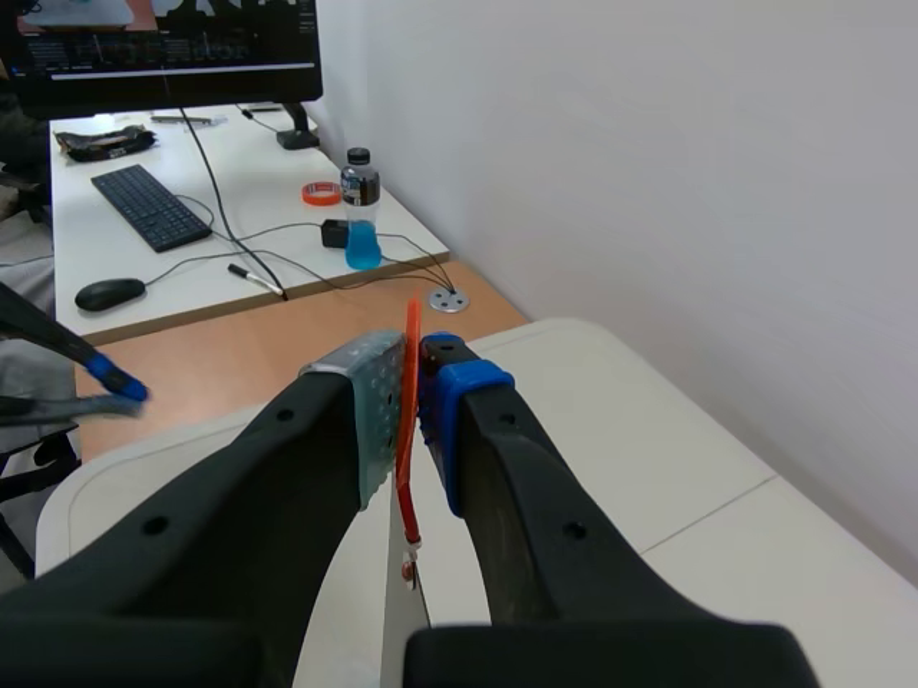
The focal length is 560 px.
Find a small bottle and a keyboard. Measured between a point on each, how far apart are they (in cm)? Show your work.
Small bottle: pixel (362, 187), depth ≈ 96.0 cm
Keyboard: pixel (151, 208), depth ≈ 114.6 cm
Offset across the image ≈ 47.2 cm
Depth offset = 114.6 − 96.0 = 18.6 cm
Total distance = √(offset across the image² + depth offset²) = √(47.2² + 18.6²) = 50.7 cm
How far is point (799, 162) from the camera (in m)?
0.529
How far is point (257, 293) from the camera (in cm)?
97.4
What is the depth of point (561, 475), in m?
0.075
